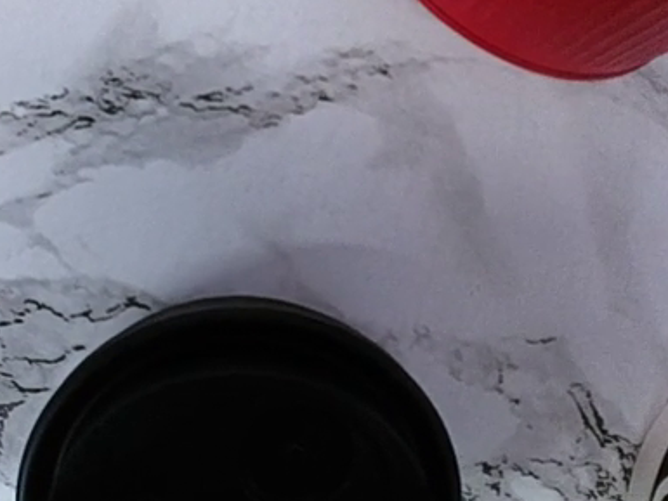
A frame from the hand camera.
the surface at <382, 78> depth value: 0.134 m
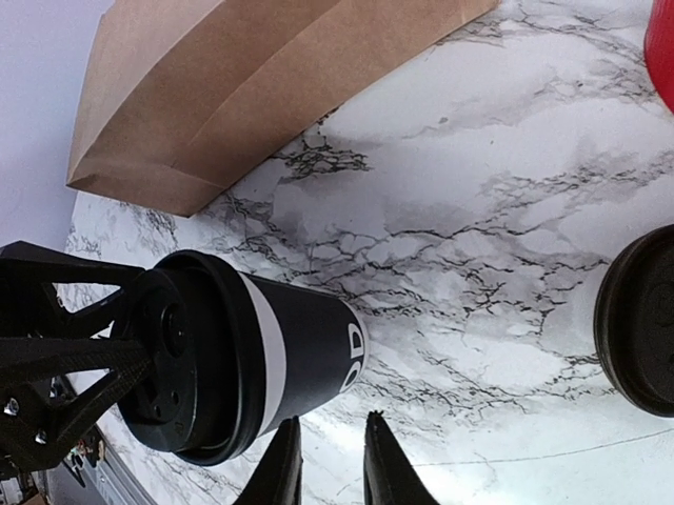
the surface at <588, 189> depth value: 0.154 m
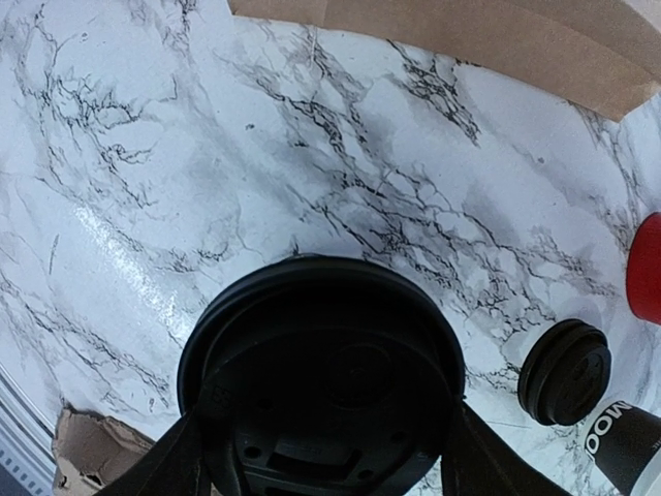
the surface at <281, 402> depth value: 0.079 m
